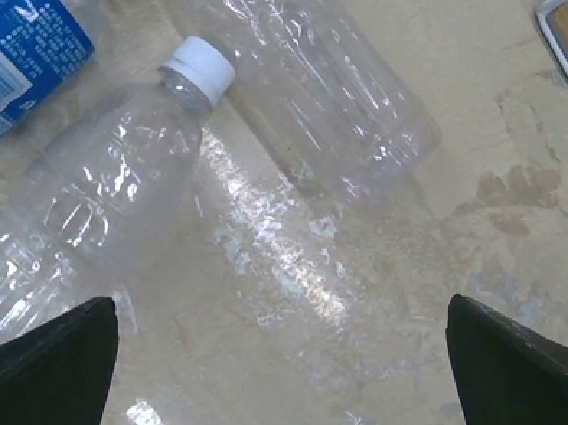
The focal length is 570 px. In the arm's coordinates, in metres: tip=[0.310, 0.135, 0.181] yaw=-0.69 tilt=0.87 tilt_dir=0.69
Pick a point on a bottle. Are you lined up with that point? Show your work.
Bottle: pixel (84, 218)
Where the gripper would land, going straight down: (217, 264)
Offset right in the image ≈ -0.064 m
Offset up in the image ≈ 0.025 m
Image right, in the arm's axes = (cos(yaw), sin(yaw)) = (cos(-0.69), sin(-0.69)) = (0.771, -0.637)
Image up, in the arm's axes = (-sin(yaw), cos(yaw)) = (0.637, 0.771)
Move = offset right · image right + offset up · image up = -0.064 · (0.771, -0.637) + 0.025 · (0.637, 0.771) = (-0.033, 0.060) m
New position = tip + move = (0.310, 0.135) + (-0.033, 0.060) = (0.277, 0.195) m
Distance to move = √((-0.033)² + 0.060²) = 0.068 m
Lined up (within 0.02 m)? 0.068 ≥ 0.02, so no
